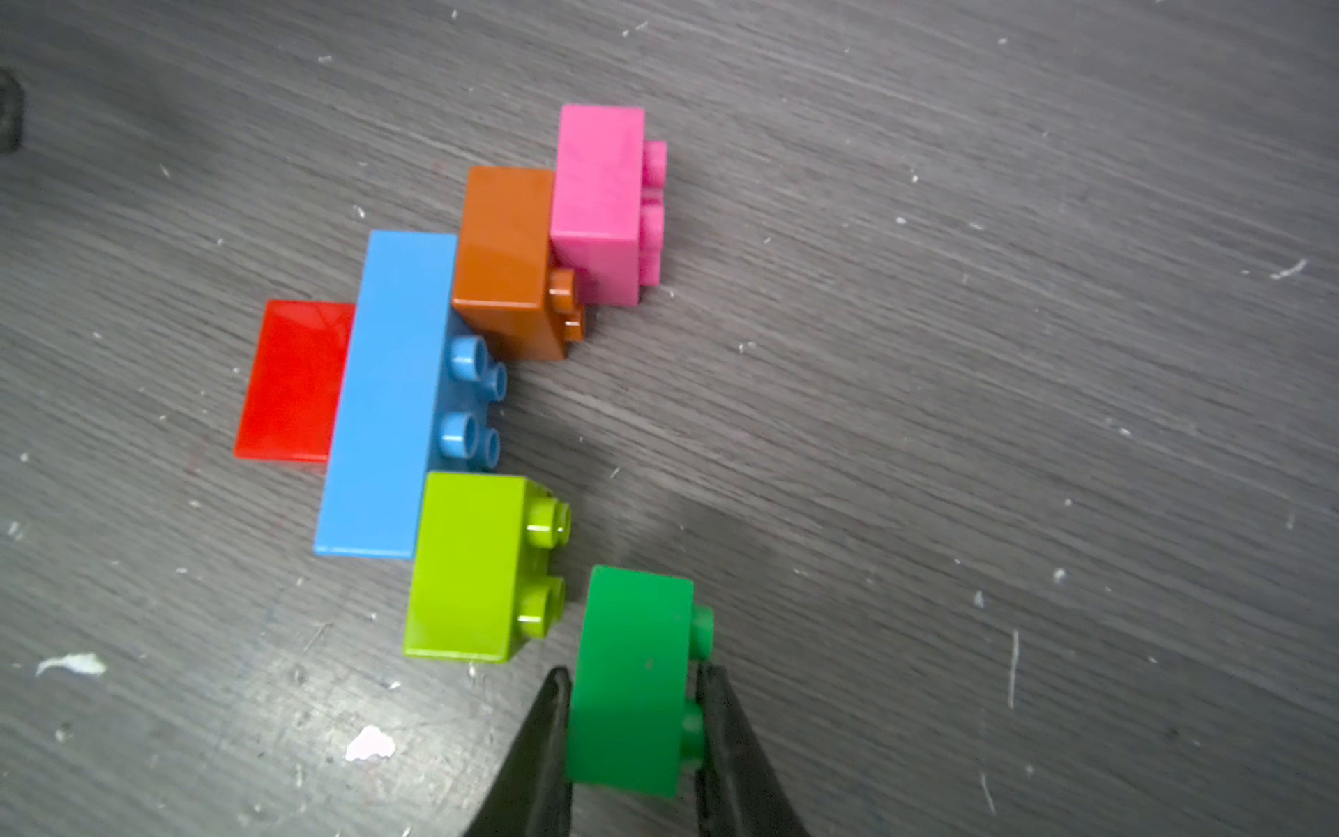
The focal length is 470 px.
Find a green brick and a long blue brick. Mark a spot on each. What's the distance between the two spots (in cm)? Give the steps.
Green brick: at (633, 630), depth ≈ 7.9 cm
Long blue brick: at (389, 392), depth ≈ 8.9 cm
Gap across the image ≈ 6.0 cm
Depth gap = 8.9 - 7.9 = 1.0 cm
Total distance = sqrt(gap across the image^2 + depth gap^2) = sqrt(6.0^2 + 1.0^2) = 6.1 cm
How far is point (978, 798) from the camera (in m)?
0.104
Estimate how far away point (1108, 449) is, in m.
0.120
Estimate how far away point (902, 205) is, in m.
0.134
